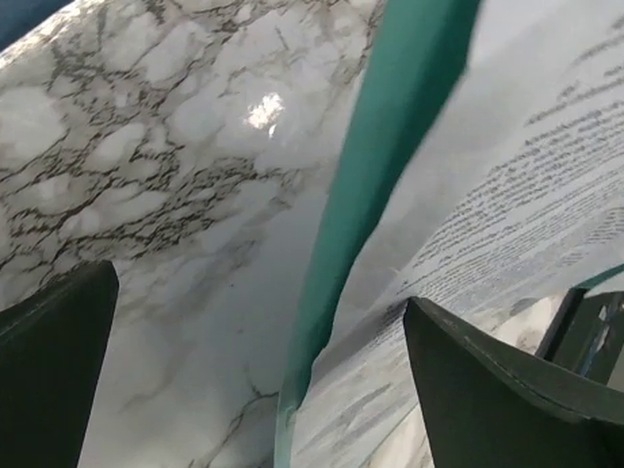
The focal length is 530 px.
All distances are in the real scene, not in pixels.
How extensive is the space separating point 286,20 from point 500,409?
0.633 ft

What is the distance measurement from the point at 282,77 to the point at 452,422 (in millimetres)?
168

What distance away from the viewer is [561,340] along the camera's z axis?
48.9 centimetres

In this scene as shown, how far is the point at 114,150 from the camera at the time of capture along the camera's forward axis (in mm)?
183

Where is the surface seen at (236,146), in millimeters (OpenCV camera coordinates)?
(-32, -36, 220)

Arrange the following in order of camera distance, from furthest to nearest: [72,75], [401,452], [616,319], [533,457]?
1. [616,319]
2. [401,452]
3. [72,75]
4. [533,457]

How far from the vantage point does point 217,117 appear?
0.697 ft

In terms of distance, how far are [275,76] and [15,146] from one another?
0.370ft

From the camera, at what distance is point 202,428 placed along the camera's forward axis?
218 mm

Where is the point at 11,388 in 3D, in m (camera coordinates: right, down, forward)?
(-0.054, 0.028, 0.091)

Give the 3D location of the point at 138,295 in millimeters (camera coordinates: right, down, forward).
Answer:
(-65, 23, 194)

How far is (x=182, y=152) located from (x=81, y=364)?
10.0 cm

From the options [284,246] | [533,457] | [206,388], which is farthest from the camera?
[284,246]

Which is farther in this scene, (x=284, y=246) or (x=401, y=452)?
(x=401, y=452)

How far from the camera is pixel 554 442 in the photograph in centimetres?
7.5

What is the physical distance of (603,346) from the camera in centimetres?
55.3

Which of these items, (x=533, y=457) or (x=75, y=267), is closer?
(x=533, y=457)

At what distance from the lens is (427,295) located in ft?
0.51

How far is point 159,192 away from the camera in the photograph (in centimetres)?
19.7

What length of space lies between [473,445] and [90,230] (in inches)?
5.46

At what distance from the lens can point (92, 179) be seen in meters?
0.18

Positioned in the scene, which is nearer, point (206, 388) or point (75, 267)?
point (75, 267)
